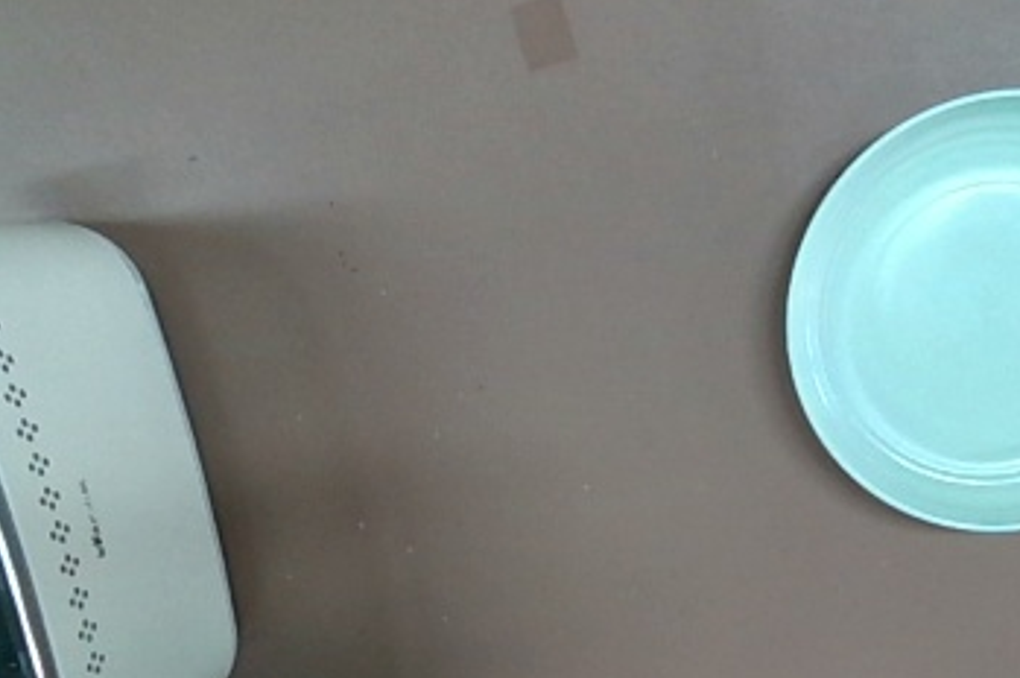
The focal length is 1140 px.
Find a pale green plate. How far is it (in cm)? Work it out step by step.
Pixel: (1009, 276)
Opposite edges: (1008, 92), (1008, 530)
Span in the image = 530 − 92 = 438 px
Real span ≈ 19.9 cm
Distance = focal length × real span ÷ span in the image = 1140 × 19.9 ÷ 438 = 51.8 cm
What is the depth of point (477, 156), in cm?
52.8
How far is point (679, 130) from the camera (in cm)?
52.1
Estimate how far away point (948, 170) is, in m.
0.511
